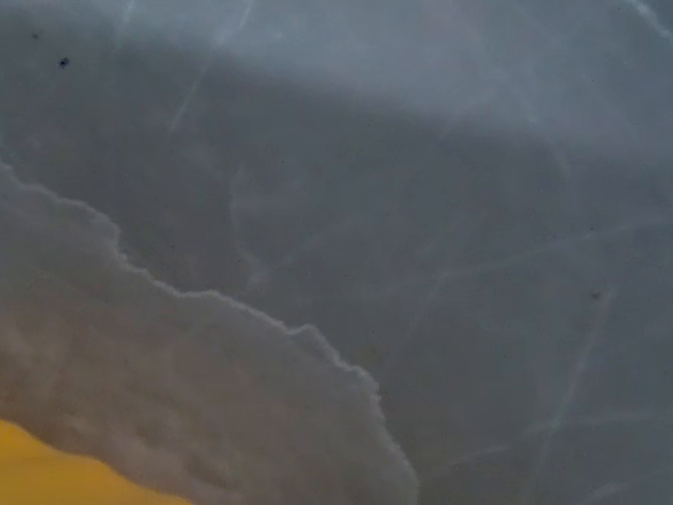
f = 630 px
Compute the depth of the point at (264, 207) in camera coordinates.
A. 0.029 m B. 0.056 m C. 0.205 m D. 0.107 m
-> D
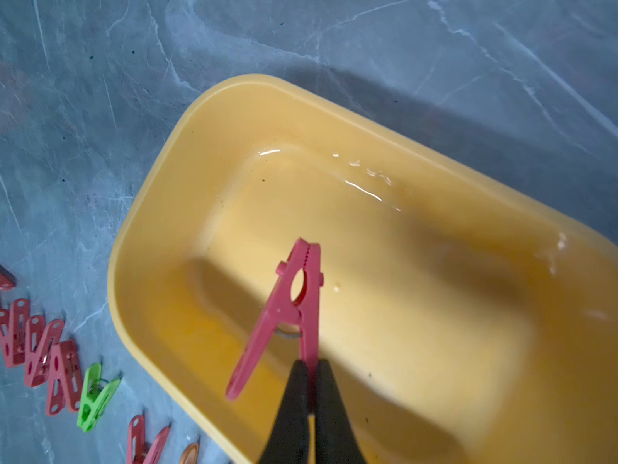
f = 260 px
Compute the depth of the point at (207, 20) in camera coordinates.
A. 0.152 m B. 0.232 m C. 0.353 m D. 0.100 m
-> B
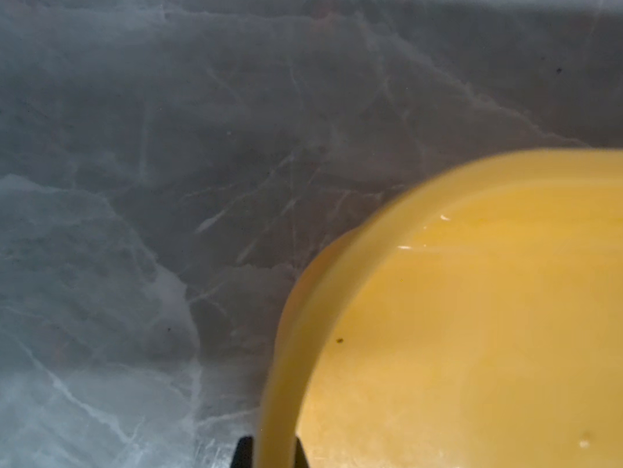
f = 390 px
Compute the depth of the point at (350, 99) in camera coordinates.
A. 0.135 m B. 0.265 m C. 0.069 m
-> A
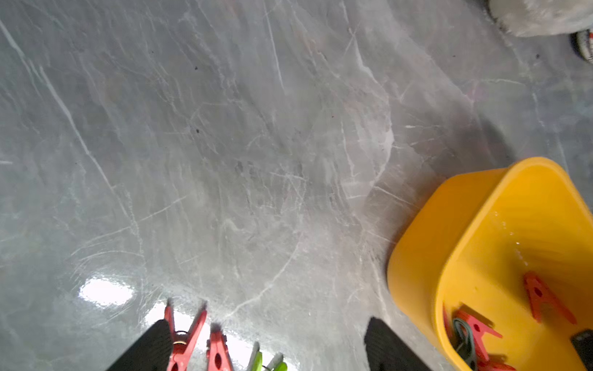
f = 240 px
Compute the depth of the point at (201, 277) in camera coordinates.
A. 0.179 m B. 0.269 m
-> A
